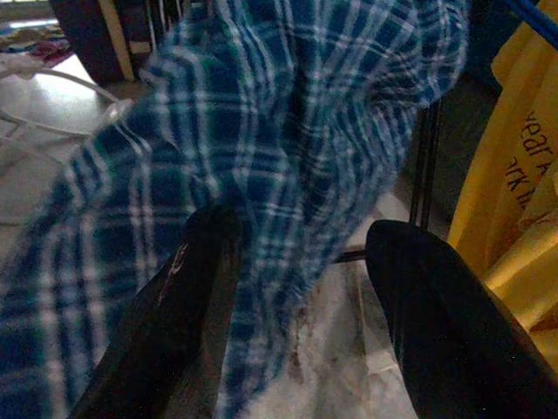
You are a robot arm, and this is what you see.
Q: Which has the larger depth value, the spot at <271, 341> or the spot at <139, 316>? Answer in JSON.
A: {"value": "spot at <271, 341>"}
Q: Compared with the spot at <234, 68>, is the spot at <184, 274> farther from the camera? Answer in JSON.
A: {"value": false}
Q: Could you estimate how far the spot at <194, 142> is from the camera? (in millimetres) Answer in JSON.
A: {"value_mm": 115}
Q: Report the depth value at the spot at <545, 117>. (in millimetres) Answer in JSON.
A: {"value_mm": 387}
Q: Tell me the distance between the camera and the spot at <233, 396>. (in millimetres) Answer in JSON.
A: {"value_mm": 116}
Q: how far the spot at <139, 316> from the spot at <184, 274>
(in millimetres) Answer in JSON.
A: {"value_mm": 11}
